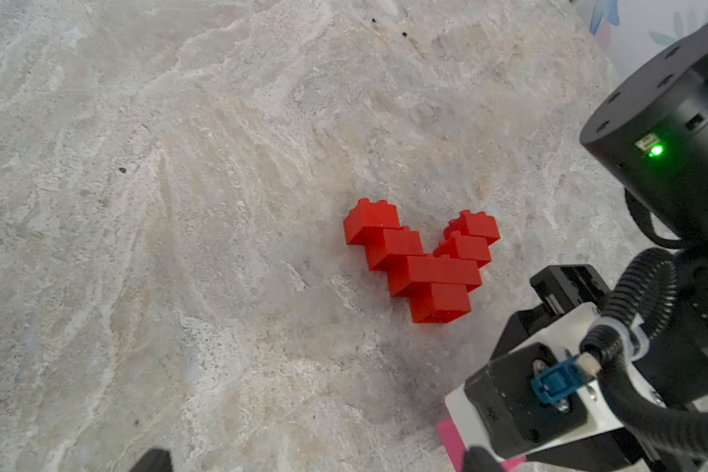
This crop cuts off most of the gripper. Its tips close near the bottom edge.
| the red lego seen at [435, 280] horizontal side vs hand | Right |
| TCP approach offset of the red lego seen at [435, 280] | 20 centimeters |
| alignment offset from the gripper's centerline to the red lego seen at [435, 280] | Right by 8 centimeters and down by 10 centimeters |
